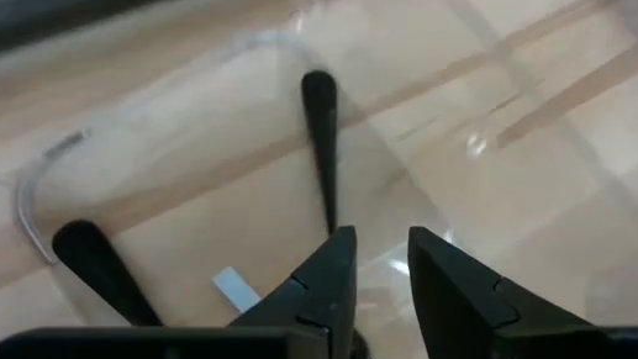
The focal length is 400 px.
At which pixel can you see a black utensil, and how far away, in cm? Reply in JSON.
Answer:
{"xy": [320, 136], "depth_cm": 18.3}

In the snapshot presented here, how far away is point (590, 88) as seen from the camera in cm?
20.9

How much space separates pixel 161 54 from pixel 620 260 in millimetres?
244

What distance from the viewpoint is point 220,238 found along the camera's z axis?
0.565ft

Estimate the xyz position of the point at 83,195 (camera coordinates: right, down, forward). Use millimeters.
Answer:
(-96, 7, 170)

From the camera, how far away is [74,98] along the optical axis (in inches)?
7.03

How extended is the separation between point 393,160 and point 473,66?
0.071m

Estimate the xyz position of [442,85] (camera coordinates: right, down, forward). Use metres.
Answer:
(0.063, -0.048, 0.199)

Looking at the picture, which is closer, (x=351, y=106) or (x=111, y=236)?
(x=111, y=236)

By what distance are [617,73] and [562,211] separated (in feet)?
0.308

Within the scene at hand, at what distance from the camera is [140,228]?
17.0 centimetres

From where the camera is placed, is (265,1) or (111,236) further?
(265,1)

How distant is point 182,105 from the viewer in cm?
18.3

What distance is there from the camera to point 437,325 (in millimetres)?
80

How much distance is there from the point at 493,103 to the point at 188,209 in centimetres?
15.7

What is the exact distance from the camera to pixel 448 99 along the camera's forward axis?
198 mm

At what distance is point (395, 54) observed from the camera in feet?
0.657

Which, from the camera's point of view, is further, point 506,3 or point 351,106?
point 506,3
